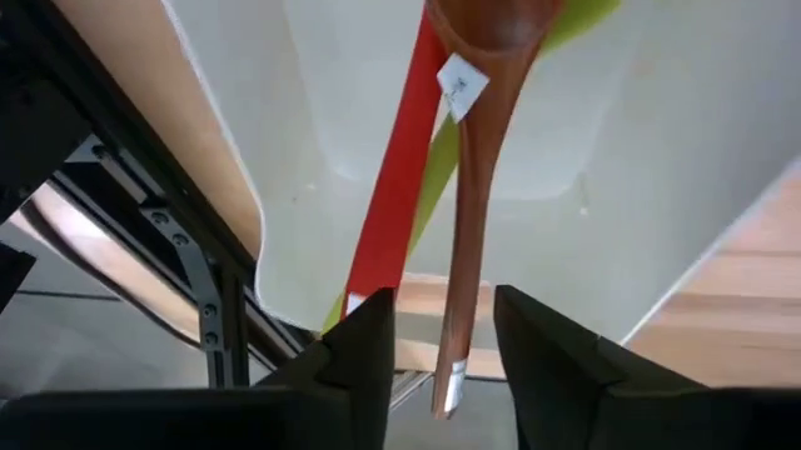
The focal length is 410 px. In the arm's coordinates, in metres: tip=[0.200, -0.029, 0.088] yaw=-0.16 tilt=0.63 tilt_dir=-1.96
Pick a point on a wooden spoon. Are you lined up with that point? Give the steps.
Wooden spoon: at (491, 30)
Spot straight below the gripper: (447, 243)
Error right in the picture ~ 0.004 m
Error up in the picture ~ 0.045 m
Picture right, in the arm's axes = (cos(yaw), sin(yaw)) = (cos(-0.16), sin(-0.16)) = (0.987, -0.159)
Picture up, in the arm's axes = (-sin(yaw), cos(yaw)) = (0.159, 0.987)
Move = error right * picture right + error up * picture up = 0.004 * (0.987, -0.159) + 0.045 * (0.159, 0.987) = (0.011, 0.044) m
New position = tip + move = (0.200, -0.029) + (0.011, 0.044) = (0.211, 0.015) m
Distance to move = sqrt(0.011**2 + 0.044**2) = 0.045 m
Lined up (within 0.02 m)? 0.045 >= 0.02, so no
